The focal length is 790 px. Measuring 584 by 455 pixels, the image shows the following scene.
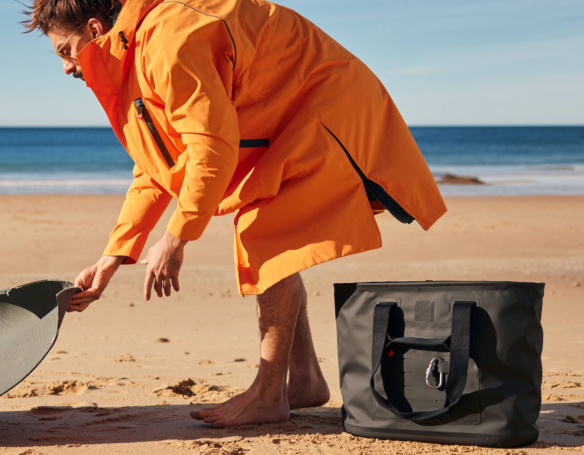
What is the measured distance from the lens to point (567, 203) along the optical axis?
13.4 metres

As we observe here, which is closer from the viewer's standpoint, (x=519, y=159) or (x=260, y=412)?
(x=260, y=412)

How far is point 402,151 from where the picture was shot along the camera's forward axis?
2.66 meters

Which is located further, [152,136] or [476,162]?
[476,162]

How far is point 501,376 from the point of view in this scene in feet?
7.88

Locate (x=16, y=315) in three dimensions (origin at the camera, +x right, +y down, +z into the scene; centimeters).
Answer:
(-103, 33, 288)

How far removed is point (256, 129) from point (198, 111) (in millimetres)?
343

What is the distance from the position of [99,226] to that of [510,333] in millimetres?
8226

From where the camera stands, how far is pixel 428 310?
246cm

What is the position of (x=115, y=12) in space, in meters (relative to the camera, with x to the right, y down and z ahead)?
(-0.57, -0.70, 2.56)

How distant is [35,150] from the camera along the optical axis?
138 ft

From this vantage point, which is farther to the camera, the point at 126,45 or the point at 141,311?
the point at 141,311

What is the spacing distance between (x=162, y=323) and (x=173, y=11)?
283 centimetres

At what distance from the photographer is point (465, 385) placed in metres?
2.42

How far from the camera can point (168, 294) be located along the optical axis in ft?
7.52

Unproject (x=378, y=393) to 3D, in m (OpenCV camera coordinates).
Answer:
(0.27, 0.52, 2.50)

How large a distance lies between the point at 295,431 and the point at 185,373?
110 centimetres

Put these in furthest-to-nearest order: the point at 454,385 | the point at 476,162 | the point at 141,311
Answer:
the point at 476,162, the point at 141,311, the point at 454,385

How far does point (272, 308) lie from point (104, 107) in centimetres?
88

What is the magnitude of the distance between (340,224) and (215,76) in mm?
616

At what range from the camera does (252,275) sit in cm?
259

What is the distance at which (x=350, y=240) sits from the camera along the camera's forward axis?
2540mm

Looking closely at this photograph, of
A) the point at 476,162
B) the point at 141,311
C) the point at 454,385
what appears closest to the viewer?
the point at 454,385
